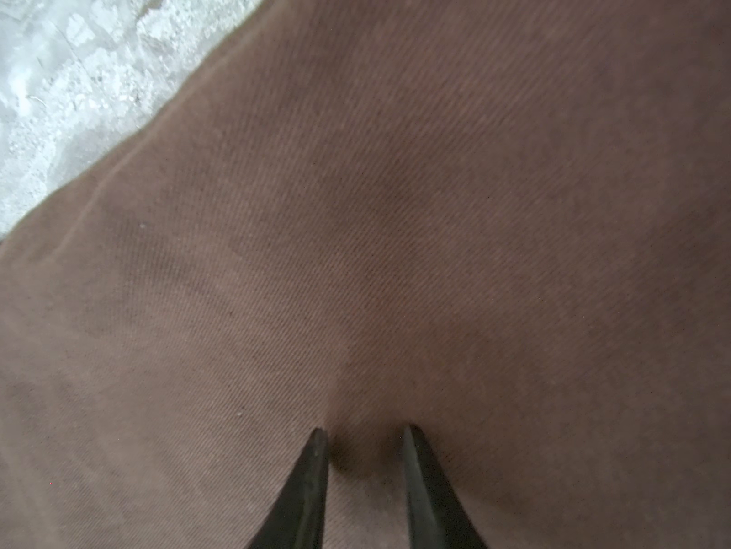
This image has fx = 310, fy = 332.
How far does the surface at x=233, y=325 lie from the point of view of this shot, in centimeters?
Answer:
It's 11 cm away.
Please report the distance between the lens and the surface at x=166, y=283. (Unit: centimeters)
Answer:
Estimated at 11 cm.
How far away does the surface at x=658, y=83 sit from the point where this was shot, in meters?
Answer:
Somewhere near 0.07 m.
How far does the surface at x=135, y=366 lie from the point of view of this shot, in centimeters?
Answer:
That's 12 cm.
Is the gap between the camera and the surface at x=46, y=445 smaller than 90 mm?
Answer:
no
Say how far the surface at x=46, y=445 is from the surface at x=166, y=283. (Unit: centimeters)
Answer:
approx 11 cm
